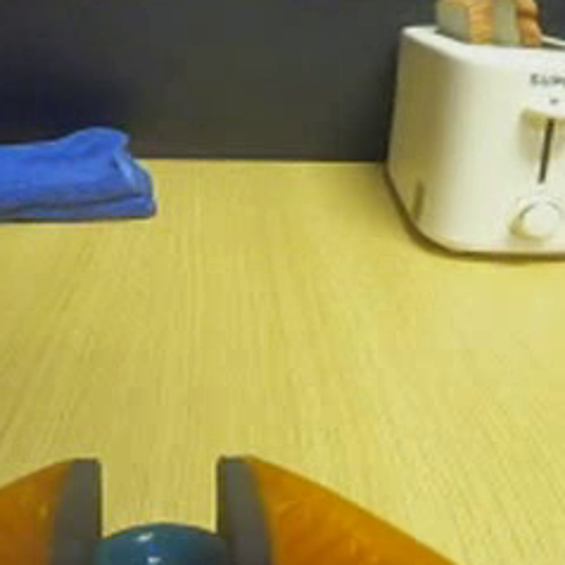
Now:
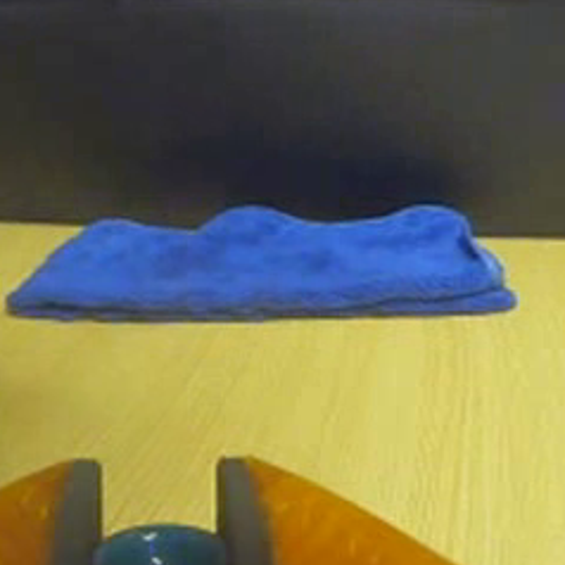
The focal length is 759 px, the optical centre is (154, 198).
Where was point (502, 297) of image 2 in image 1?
[141, 204]
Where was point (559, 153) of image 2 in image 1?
[211, 76]
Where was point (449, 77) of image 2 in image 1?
[99, 6]
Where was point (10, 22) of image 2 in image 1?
out of view
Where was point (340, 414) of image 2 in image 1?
out of view
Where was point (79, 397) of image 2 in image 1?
out of view
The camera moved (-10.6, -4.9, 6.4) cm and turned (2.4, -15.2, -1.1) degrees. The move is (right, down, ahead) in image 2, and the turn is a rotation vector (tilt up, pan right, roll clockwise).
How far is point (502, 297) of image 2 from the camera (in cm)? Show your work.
In image 1: (141, 204)
Lens distortion: too large to triangulate
Depth ≈ 49.2 cm
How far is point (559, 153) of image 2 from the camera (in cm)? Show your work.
In image 1: (211, 76)
Lens distortion: too large to triangulate
Depth ≈ 55.1 cm
